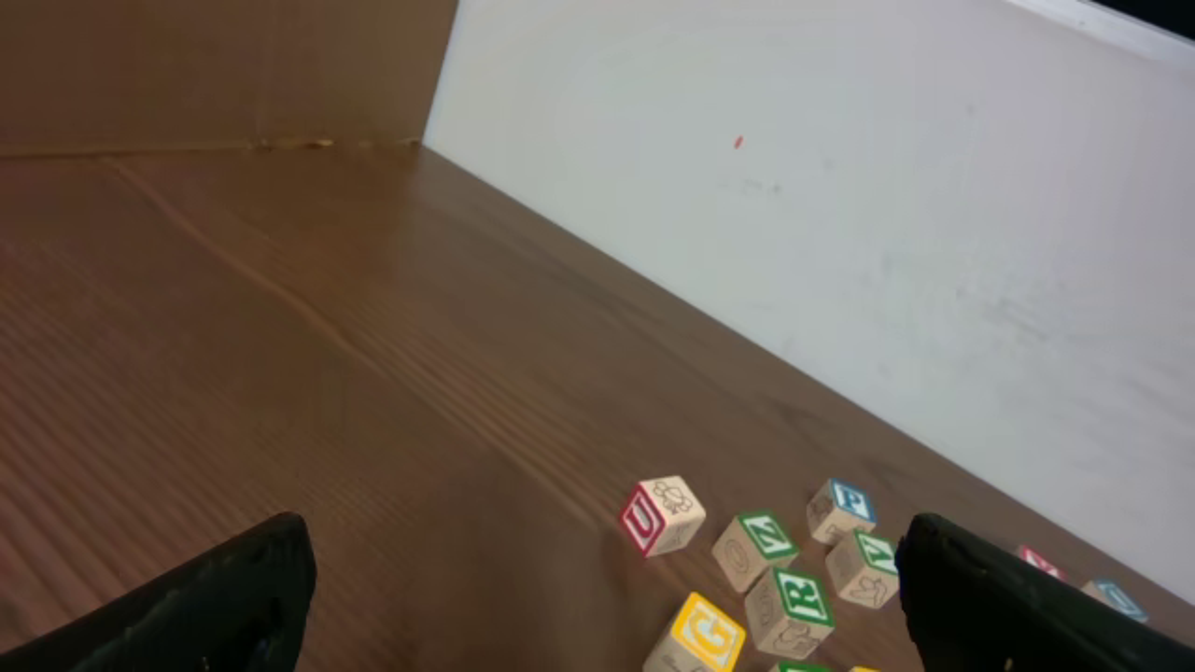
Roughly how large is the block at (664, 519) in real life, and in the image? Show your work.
Physical size ≈ 4.5 cm
Opposite edges: (639, 482), (683, 547)
Apparent size = √((683 - 639)² + (547 - 482)²) = 78 px
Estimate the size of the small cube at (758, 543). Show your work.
Physical size ≈ 4.0 cm
Opposite edges: (720, 567), (781, 529)
Apparent size = √((781 - 720)² + (567 - 529)²) = 72 px
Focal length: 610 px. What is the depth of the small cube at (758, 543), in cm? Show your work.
Distance from the camera = focal length · physical size / apparent size = 610 · 4.0 / 72 = 33.9 cm
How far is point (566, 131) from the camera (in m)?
0.65
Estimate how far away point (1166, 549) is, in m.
0.53
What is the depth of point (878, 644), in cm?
34.3
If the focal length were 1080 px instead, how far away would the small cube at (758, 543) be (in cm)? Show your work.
Distance from the camera = focal length · physical size / apparent size = 1080 · 4.0 / 72 = 60.0 cm
